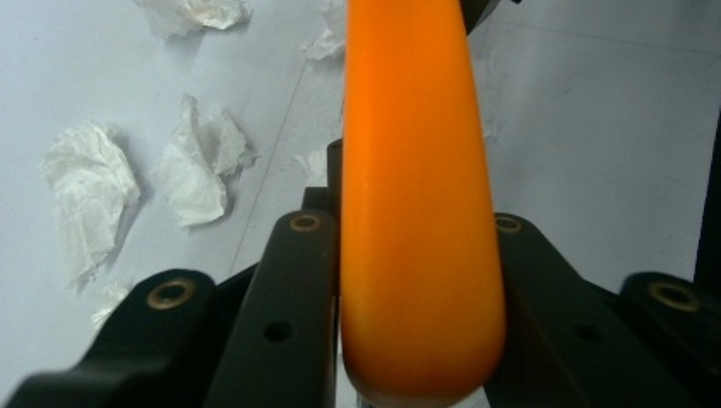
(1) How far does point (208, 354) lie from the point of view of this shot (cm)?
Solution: 6.2 cm.
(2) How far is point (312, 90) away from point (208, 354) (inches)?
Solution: 6.7 in.
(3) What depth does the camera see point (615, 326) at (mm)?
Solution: 55 mm.
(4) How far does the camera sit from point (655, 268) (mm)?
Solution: 159 mm.
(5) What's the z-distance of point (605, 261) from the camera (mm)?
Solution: 162 mm.
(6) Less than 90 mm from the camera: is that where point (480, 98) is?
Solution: No.
